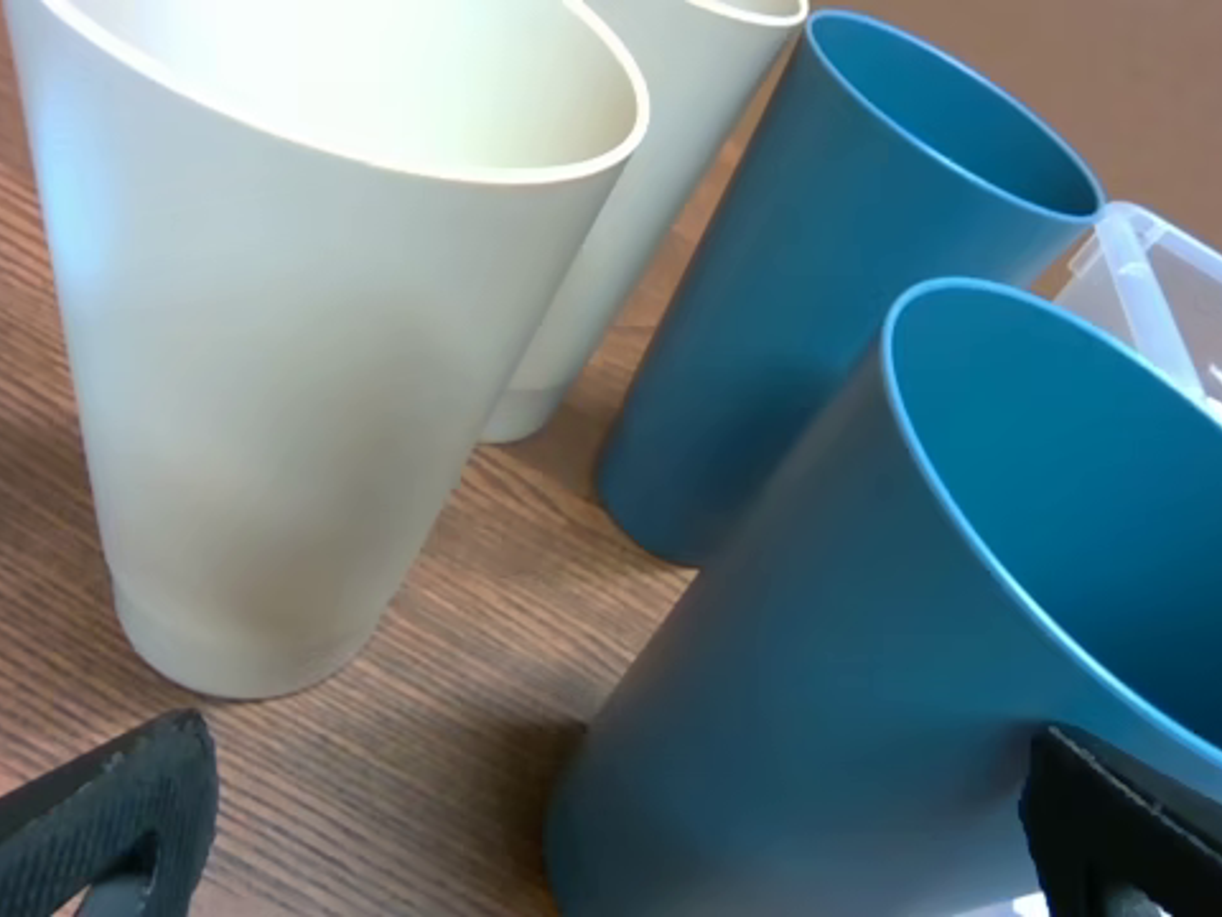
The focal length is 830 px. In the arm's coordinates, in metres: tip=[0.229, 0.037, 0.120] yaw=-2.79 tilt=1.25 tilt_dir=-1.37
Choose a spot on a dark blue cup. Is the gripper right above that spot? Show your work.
Dark blue cup: pixel (910, 182)
Where the gripper would land: below the image
Offset right in the image: about 0.058 m
Offset up in the image: about 0.136 m
Image right, in the arm's axes = (cos(yaw), sin(yaw)) = (cos(-2.79), sin(-2.79)) = (-0.939, -0.344)
Image up, in the arm's axes = (-sin(yaw), cos(yaw)) = (0.344, -0.939)
Move = offset right * image right + offset up * image up = 0.058 * (-0.939, -0.344) + 0.136 * (0.344, -0.939) = (-0.008, -0.148) m
Target = tip + move = (0.229, 0.037) + (-0.008, -0.148) = (0.221, -0.111) m
Distance to move = sqrt((-0.008)^2 + (-0.148)^2) = 0.148 m
Lined up (within 0.02 m)? 0.148 >= 0.02, so no
